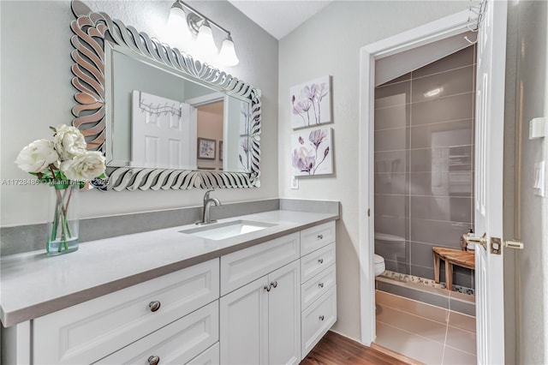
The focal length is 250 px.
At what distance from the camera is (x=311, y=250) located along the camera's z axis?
1611 millimetres

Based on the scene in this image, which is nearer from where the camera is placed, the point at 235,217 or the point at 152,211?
the point at 152,211

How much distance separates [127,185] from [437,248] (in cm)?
283

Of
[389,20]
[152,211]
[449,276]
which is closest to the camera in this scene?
[152,211]

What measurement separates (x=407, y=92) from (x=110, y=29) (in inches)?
109

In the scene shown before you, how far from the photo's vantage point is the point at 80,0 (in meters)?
1.11

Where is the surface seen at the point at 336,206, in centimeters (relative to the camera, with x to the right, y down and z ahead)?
(47, 18, 191)

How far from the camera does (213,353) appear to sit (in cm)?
99

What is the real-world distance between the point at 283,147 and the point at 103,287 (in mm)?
1759

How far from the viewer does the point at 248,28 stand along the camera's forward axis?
6.57 ft

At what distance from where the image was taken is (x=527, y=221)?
101cm

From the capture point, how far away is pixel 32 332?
23.0 inches

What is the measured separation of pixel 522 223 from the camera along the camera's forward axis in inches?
42.3

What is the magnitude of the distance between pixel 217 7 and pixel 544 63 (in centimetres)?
178

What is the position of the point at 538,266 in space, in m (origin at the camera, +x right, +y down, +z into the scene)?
(0.92, 0.29, 0.89)

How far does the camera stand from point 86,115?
44.6 inches

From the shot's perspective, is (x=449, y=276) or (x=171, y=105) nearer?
(x=171, y=105)

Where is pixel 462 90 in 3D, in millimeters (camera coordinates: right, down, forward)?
(1852, -903, 2500)

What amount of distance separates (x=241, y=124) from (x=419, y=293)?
87.6 inches

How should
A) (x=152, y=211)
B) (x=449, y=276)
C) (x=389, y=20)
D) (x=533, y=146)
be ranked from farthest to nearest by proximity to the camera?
(x=449, y=276)
(x=389, y=20)
(x=152, y=211)
(x=533, y=146)

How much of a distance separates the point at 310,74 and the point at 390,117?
4.44 feet

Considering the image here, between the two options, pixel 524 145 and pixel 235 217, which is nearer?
pixel 524 145

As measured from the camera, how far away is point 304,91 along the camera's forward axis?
81.8 inches
